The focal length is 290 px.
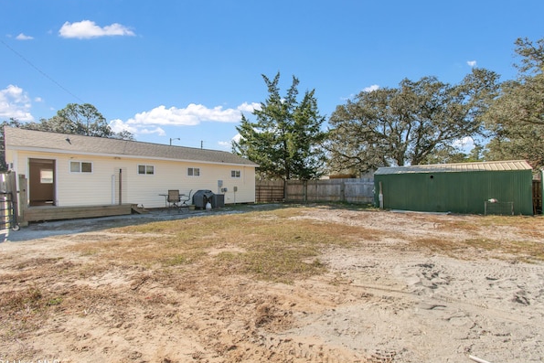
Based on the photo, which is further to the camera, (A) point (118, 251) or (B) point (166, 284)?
(A) point (118, 251)

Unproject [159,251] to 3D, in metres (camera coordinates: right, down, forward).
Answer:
(-2.22, 1.39, 5.65)

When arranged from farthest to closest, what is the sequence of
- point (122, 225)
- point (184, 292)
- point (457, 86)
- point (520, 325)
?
1. point (457, 86)
2. point (122, 225)
3. point (184, 292)
4. point (520, 325)

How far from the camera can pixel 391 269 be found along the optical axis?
4.47 meters

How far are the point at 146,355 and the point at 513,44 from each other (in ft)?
62.1

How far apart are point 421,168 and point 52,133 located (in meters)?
17.6

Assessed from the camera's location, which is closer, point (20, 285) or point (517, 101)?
point (20, 285)

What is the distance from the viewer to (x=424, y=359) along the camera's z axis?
7.14ft

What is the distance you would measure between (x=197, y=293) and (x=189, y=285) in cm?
29

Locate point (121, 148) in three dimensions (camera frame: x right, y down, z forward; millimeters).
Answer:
(-7209, -1564, 13740)

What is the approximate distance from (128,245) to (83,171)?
7.83 metres

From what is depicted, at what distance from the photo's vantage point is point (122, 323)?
276 centimetres

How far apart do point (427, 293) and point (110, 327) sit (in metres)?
3.48

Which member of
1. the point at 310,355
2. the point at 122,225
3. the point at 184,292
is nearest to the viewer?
the point at 310,355

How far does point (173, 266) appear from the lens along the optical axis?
4.63 metres

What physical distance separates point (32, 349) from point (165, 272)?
2055 mm

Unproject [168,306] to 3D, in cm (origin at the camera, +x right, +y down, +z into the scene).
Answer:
(-113, 137, 312)

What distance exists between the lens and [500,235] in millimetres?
7393

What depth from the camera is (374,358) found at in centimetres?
220

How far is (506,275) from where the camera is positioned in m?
4.12

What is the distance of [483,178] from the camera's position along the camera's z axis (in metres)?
12.4

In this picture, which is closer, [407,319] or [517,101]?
[407,319]

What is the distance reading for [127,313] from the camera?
2976mm
